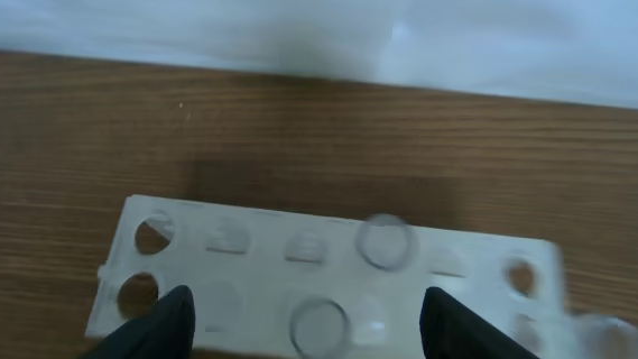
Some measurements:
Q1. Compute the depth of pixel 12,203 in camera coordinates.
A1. 0.23 meters

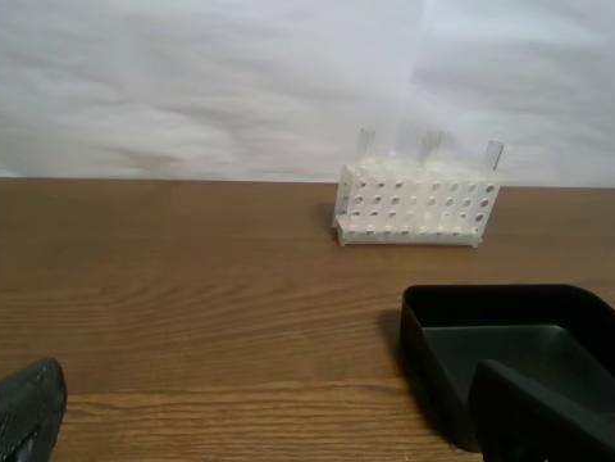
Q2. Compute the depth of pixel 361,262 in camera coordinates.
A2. 0.47 meters

